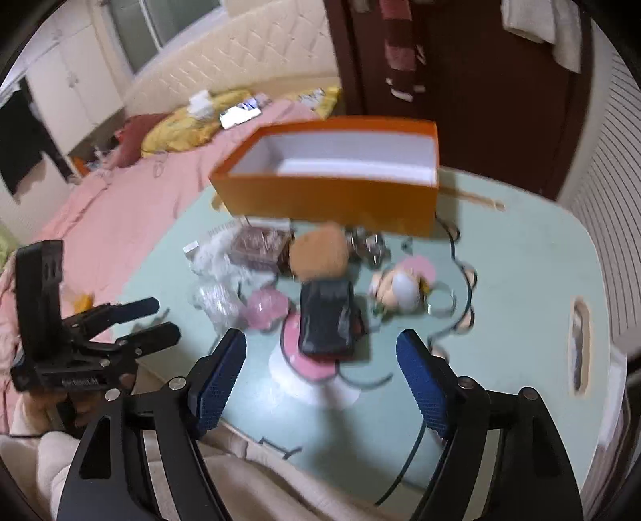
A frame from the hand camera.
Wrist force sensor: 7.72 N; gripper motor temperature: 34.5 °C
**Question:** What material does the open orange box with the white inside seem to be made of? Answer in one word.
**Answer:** Cardboard

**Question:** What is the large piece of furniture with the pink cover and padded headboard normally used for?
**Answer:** It is normally used for sleeping on.

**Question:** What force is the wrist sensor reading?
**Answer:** 7.72 N

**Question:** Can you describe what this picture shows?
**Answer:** A robot gripper's view of a small pale green table in a bedroom, with an open orange box and a cluster of small items on it, and a bed with pink bedding behind.

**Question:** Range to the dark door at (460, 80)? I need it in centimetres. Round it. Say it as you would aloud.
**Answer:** Forty-seven centimetres

